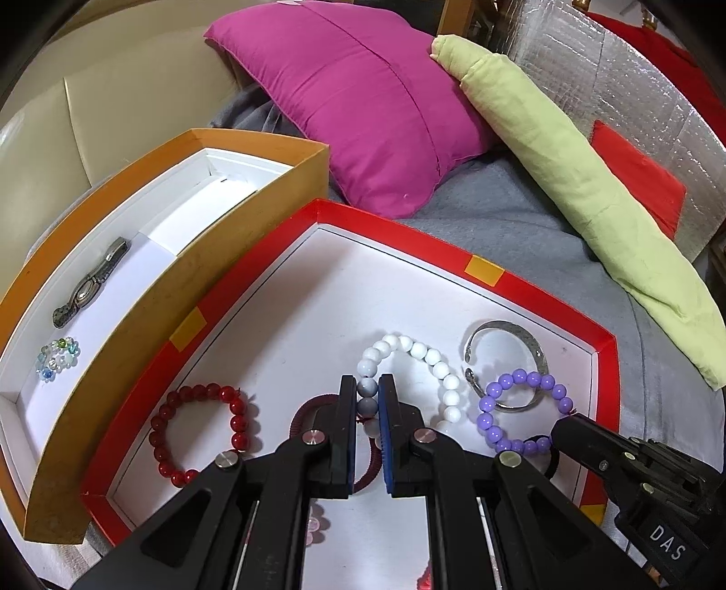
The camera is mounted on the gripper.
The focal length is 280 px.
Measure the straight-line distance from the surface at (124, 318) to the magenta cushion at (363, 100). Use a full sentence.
distance from the surface at (124, 318) to the magenta cushion at (363, 100) is roughly 26 cm
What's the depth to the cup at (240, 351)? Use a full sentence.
I'd need a view that shows the cup, and this one doesn't.
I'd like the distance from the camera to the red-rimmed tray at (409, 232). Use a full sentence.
The red-rimmed tray at (409, 232) sits 19 cm from the camera.
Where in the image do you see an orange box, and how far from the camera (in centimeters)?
(254, 236), 16 cm
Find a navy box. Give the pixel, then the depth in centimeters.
There isn't a navy box in this view.
